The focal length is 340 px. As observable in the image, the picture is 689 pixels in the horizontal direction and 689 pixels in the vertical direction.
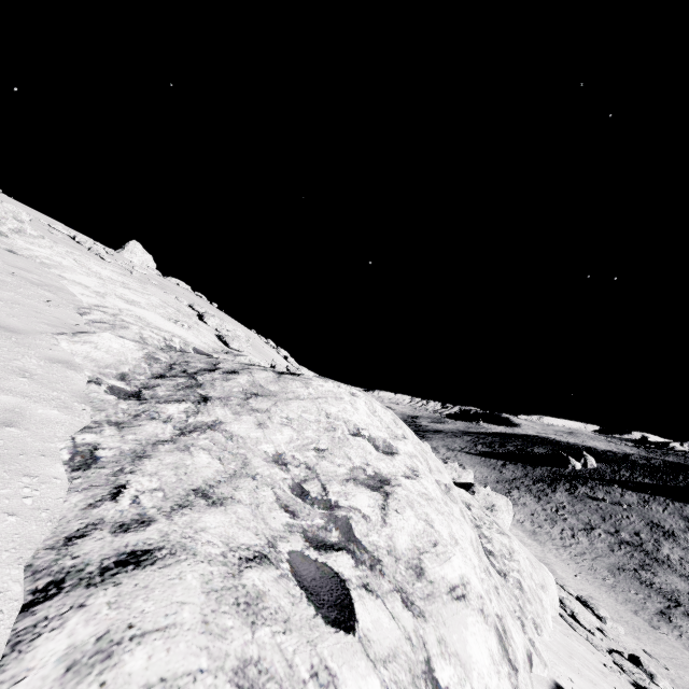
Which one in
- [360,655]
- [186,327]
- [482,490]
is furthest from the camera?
[482,490]

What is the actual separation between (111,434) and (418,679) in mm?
4587

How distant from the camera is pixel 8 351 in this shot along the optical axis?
521 cm

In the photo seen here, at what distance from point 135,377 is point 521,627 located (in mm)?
8931

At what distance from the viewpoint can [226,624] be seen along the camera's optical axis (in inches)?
107

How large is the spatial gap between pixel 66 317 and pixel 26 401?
4.40m

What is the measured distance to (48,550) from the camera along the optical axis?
285 centimetres

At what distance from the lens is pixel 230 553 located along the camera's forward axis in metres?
3.41

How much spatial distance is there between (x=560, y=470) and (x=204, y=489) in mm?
68208

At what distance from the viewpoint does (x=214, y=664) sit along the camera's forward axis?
2424 mm

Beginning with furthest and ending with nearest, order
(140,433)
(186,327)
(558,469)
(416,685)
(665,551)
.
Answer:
(558,469) → (665,551) → (186,327) → (140,433) → (416,685)

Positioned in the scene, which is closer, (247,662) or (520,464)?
(247,662)

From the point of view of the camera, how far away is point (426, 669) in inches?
152

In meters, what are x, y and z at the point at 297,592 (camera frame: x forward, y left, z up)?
(3.54, 0.48, -2.55)

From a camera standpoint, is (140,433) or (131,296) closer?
(140,433)

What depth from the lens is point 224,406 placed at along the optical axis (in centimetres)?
600

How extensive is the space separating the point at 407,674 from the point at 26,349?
695cm

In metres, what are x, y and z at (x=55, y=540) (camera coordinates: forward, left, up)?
(2.95, 2.48, -1.68)

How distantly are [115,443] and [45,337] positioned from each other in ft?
11.6

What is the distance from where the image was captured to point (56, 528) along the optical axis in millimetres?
3105

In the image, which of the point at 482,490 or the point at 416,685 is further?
the point at 482,490

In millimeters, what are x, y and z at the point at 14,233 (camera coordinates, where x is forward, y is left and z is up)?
(13133, 12579, 4248)

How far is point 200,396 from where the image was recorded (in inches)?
243
